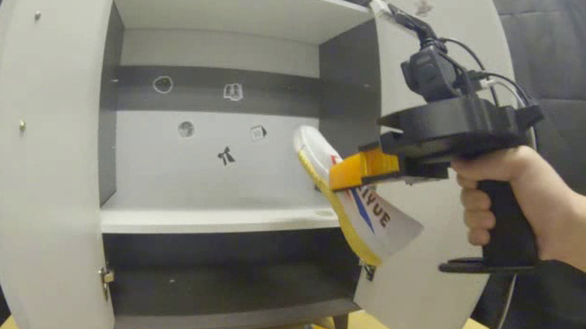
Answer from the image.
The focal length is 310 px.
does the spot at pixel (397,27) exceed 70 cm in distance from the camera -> No.
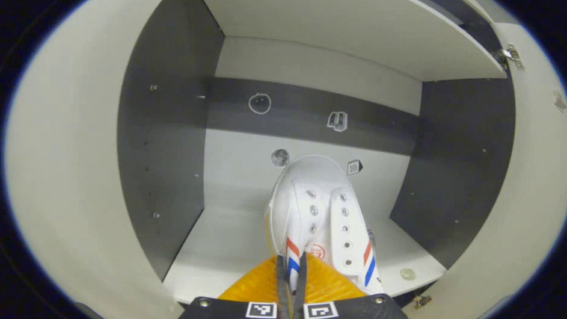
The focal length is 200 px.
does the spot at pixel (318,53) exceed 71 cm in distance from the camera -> No.
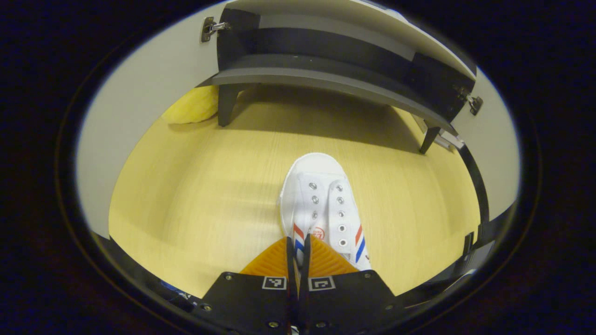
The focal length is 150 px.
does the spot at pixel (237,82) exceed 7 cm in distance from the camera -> Yes.
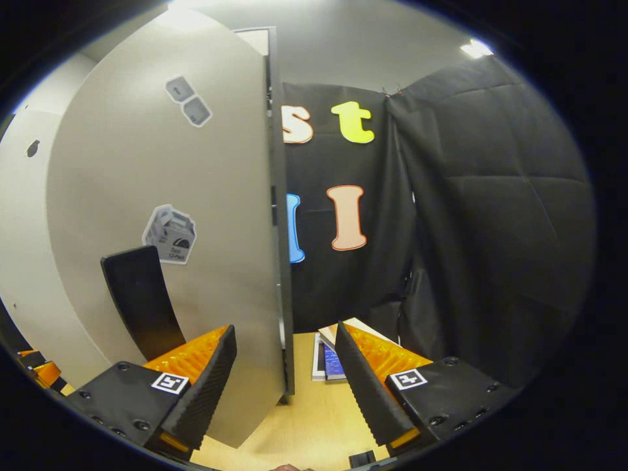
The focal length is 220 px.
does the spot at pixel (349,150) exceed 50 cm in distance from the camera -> Yes.
